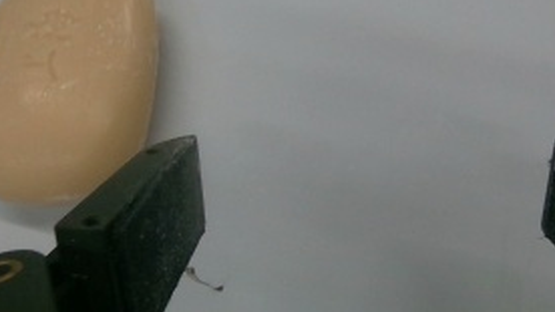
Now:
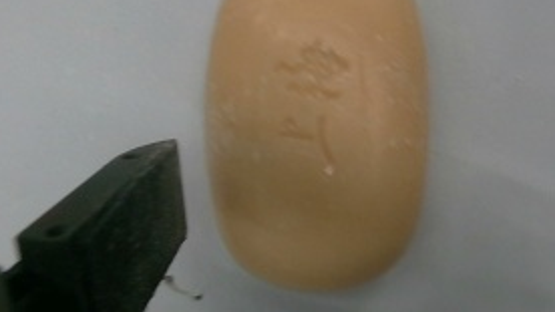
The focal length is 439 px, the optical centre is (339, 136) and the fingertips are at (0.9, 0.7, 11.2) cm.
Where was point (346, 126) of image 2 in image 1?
[71, 56]
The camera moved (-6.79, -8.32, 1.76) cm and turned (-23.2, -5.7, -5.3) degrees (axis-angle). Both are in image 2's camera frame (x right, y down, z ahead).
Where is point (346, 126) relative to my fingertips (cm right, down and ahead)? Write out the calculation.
In image 1: (71, 56)
Lens distortion: small
Without the rotation = (71, 56) rotated by (23.2, 5.7, 5.3) degrees = (103, -171)
Shift in y = -171 - 126 = -297 px
Pixels from centre = -171 - 136 = -307 px
Depth = (focal length × move down - pixels from centre × move ahead) / shift = (439 × (-8.32) - (-307) × 1.76) / (-297) = (-3652.48 - (-540.32)) / (-297) = -3112.16 / (-297) = 10.5 cm
Right of the camera = (x - centre x) × depth / focal length = (346 - 339) × 10.5 / 439 = 0.2 cm
Down from the camera = (y - centre y) × depth / focal length = (126 - 136) × 10.5 / 439 = -0.2 cm
Offset = (right, down, depth) - fingertips = (0.2, -0.2, 10.5) - (0.9, 0.7, 11.2) = (-0.7, -0.9, -0.7) cm
Between the fingers? maybe
